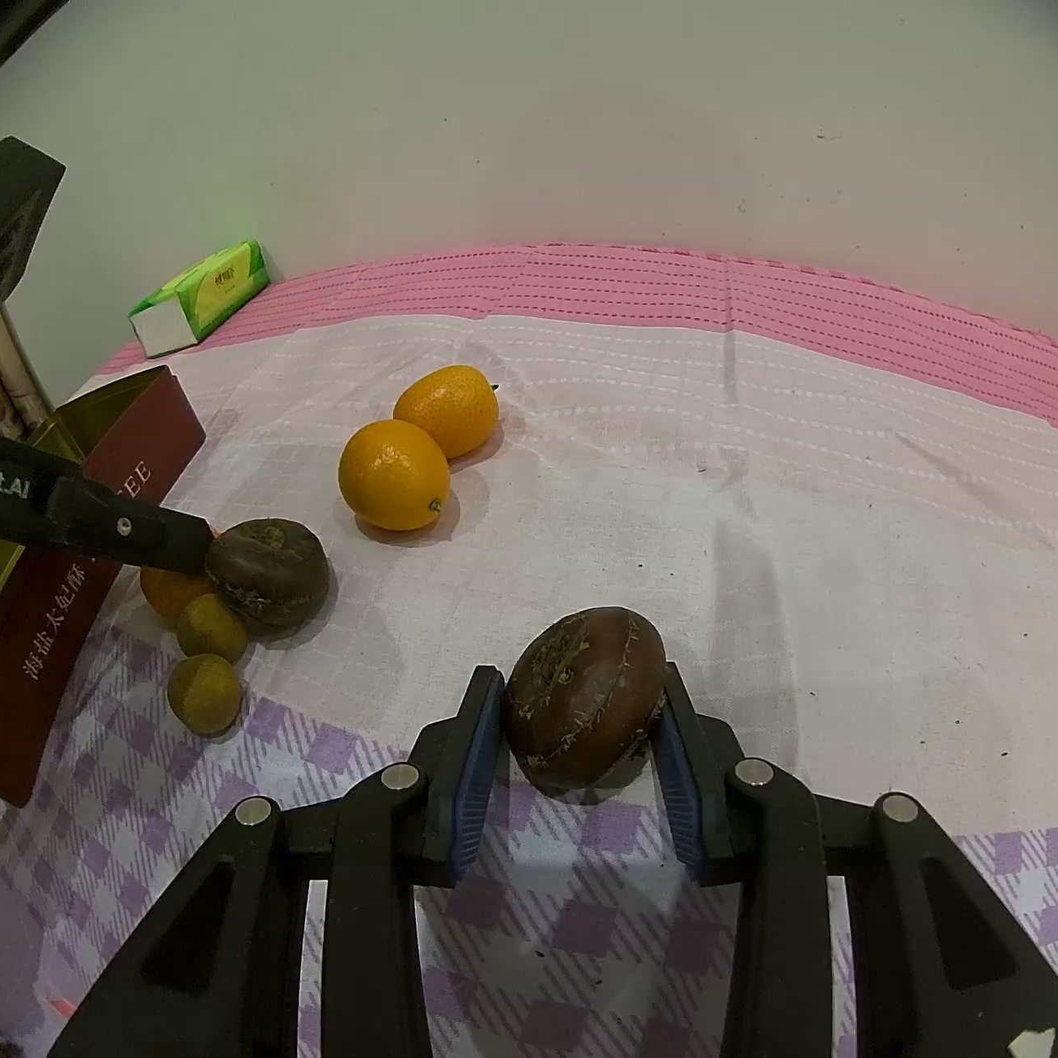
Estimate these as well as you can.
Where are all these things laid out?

They are on a cloth-covered surface in front of a plain, pale wall.

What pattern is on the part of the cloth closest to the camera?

Purple and white checks

In this image, is the brown wrinkled fruit seen at x=588, y=697 narrower than 2 inches? Answer in JSON.

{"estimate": true}

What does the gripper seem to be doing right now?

It seems to be grasping a round, dark brown fruit to pick it up or put it down.

